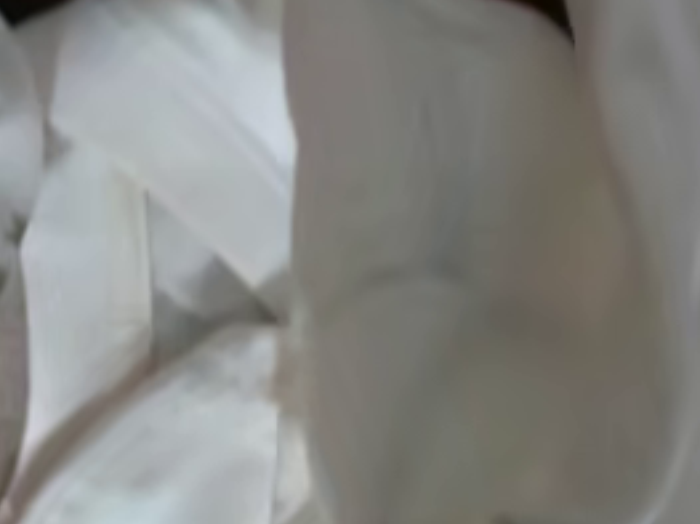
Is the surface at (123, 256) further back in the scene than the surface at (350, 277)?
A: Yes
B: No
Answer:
A
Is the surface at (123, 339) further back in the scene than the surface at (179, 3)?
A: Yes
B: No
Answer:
A
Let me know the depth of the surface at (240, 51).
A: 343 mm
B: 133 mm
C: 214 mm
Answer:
B
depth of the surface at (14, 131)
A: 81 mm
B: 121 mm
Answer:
B
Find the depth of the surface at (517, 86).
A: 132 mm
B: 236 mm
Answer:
A
